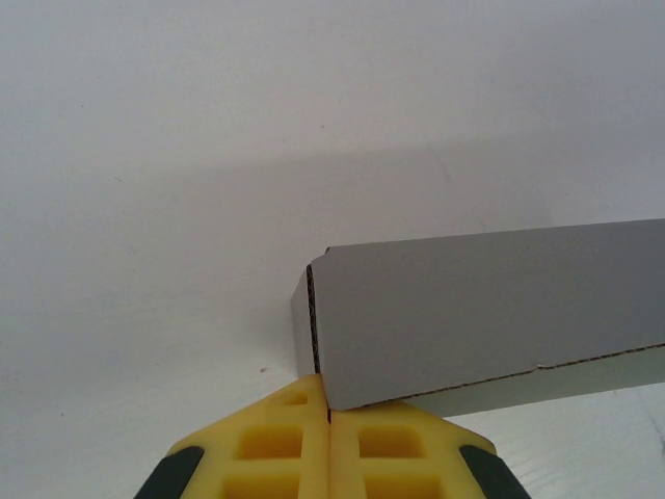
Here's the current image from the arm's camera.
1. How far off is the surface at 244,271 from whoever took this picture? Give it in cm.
19.4 centimeters
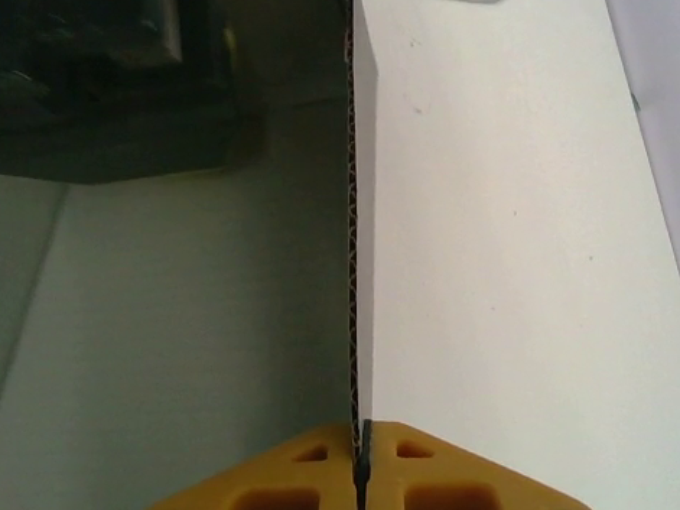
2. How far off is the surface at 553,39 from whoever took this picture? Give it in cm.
37.2 centimeters
